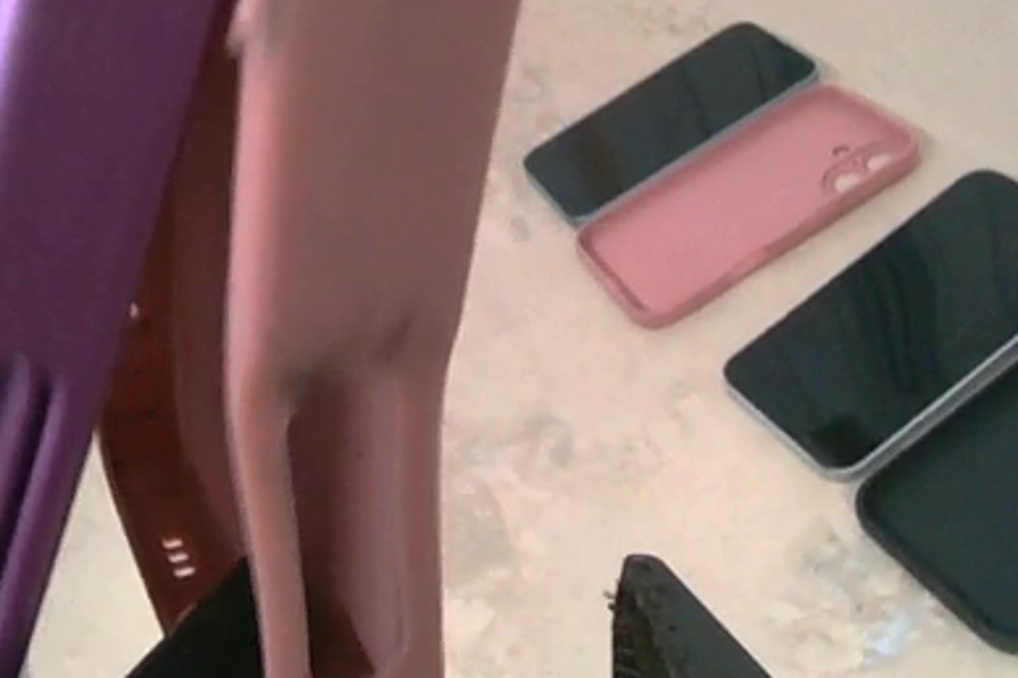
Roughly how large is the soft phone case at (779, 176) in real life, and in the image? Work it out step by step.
Physical size ≈ 15.6 cm
Edge pixels: (607, 288), (883, 110)
Size in the image = √((883 − 607)² + (288 − 110)²) = 328 px
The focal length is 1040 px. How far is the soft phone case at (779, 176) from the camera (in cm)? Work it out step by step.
Distance = focal length × physical size ÷ size in the image = 1040 × 15.6 ÷ 328 = 49.5 cm
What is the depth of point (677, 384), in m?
0.428
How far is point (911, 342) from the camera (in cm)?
39.3
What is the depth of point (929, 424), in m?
0.372
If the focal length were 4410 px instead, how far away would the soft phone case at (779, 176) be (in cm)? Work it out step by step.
Distance = focal length × physical size ÷ size in the image = 4410 × 15.6 ÷ 328 = 209.7 cm
